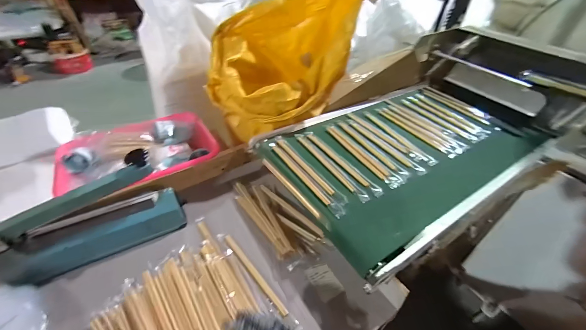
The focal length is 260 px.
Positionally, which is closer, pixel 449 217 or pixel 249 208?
pixel 449 217

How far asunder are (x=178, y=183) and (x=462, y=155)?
2.333ft

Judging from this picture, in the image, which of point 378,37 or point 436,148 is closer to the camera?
point 436,148

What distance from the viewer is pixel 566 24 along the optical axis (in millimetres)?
943

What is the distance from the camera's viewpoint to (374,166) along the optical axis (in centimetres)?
59.0

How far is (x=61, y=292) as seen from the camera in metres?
0.461

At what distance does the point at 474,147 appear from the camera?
2.120 ft

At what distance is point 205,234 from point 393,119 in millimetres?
577

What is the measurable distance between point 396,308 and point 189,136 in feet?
2.215

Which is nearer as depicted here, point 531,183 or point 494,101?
point 531,183

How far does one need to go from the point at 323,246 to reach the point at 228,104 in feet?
1.400

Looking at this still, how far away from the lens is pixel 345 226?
0.469m

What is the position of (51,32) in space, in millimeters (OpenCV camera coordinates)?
(-1806, -984, 1964)

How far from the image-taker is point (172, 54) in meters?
0.900

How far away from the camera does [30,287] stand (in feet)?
1.530

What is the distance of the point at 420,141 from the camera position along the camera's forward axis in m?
0.667

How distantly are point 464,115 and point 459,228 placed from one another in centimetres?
46.0

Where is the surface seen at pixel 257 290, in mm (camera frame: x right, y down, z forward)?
(-65, 231, 484)

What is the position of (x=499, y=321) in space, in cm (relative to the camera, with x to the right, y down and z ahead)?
(64.0, 48.4, 81.3)

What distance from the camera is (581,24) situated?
1.006 meters

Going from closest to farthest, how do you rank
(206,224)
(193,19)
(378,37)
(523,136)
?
1. (206,224)
2. (523,136)
3. (193,19)
4. (378,37)

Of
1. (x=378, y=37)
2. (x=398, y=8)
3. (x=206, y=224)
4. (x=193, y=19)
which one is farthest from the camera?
(x=378, y=37)

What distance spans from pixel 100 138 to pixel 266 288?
61.2cm
